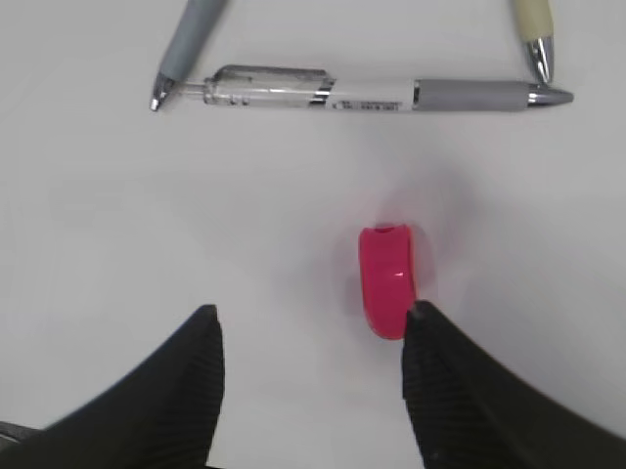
Query: distance pixel (220,237) and pixel (298,146)
I need it in inches. A rough figure will do.
Result: 2
Query: depth check: pixel (364,44) beyond pixel (304,329)? Return a boolean.
Result: false
Query: What's the distance to pixel (220,237) from the camera position? I need it in inches. A rough figure will do.
Result: 9
Query: Report the depth value at pixel (77,31). I need it in inches. A rough figure will do.
Result: 8
Query: How far is pixel (298,146) from me, looking through this camera? I need it in inches. A rough figure will do.
Result: 8
Query: I want to know how far pixel (171,66) is from the camera. I need it in inches. A rough figure will do.
Result: 8
